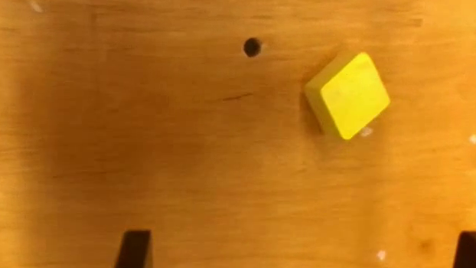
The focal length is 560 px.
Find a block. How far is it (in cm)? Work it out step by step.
Location: (350, 96)
Endpoints: (317, 121), (376, 68)
Size in the image = √((376 − 317)² + (121 − 68)²) = 79 px
True size ≈ 3.7 cm
Distance from the camera = focal length × true size / size in the image = 560 × 3.7 / 79 = 26.2 cm
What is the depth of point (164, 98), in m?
0.290
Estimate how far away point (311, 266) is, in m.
0.315
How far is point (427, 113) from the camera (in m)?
0.303
